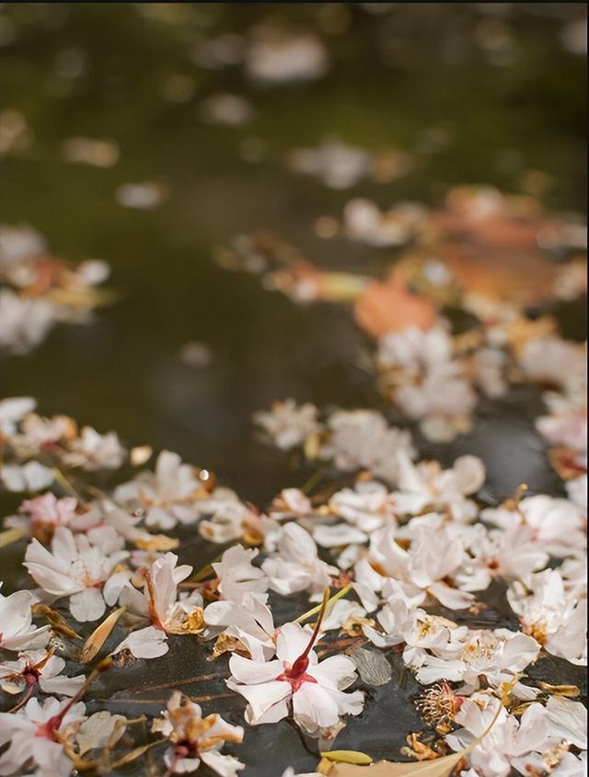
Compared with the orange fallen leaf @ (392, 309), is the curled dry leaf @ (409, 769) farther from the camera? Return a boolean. False
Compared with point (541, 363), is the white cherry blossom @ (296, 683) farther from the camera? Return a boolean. False
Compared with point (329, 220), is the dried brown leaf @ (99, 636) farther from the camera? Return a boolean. False
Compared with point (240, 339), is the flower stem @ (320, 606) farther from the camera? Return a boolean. False
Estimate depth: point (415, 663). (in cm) About 37.8 cm.
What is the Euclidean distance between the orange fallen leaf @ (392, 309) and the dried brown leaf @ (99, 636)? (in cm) About 22.7 cm.
